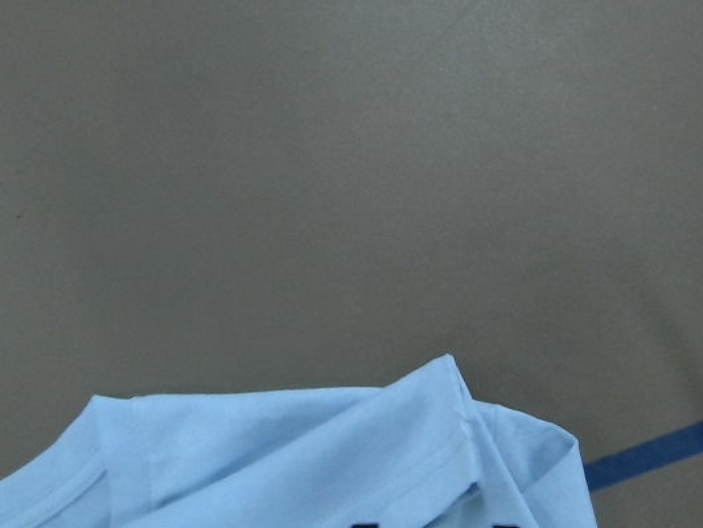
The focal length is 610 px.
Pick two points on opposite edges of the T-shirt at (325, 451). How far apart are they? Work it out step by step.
Real size ≈ 21.6 cm
Endpoints: (44, 451), (578, 451)
Size in pixels = 578 − 44 = 534 px
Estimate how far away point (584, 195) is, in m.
0.24
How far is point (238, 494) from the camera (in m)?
0.23
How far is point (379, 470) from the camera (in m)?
0.23
